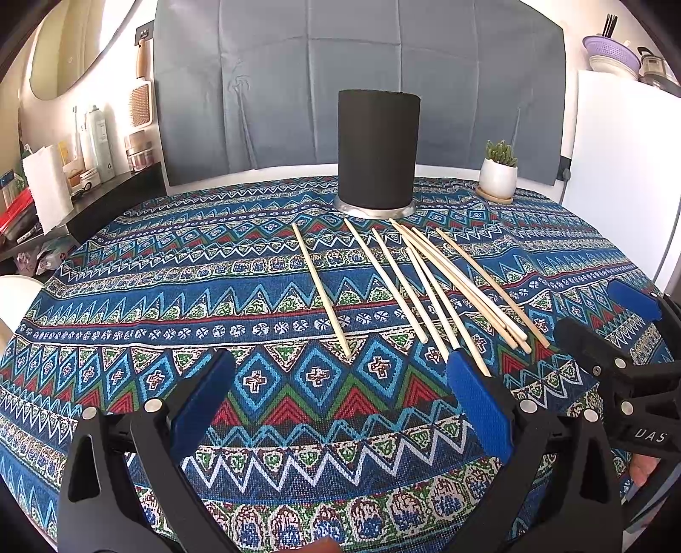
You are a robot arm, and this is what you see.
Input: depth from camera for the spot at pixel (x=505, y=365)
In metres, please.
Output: 0.144 metres
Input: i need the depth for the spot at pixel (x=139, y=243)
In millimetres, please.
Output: 290 millimetres
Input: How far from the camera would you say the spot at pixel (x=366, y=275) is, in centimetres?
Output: 22.9 centimetres
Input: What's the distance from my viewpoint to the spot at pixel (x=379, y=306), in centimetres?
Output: 19.8 centimetres
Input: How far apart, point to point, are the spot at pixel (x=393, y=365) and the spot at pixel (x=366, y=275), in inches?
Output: 3.7 inches
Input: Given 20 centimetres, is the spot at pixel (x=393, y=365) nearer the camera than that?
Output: Yes
